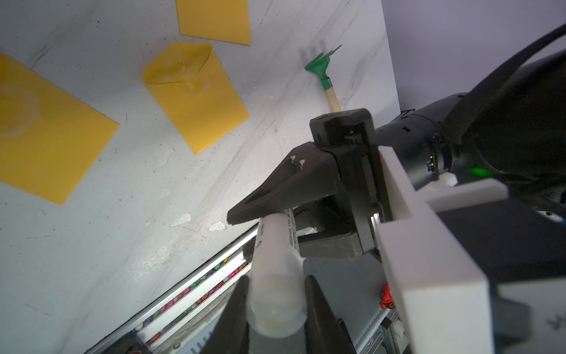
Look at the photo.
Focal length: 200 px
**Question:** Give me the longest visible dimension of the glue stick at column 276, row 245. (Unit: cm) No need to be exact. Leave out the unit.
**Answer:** 6

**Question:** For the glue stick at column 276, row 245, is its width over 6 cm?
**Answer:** no

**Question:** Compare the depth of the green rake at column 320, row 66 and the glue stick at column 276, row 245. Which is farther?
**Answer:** green rake

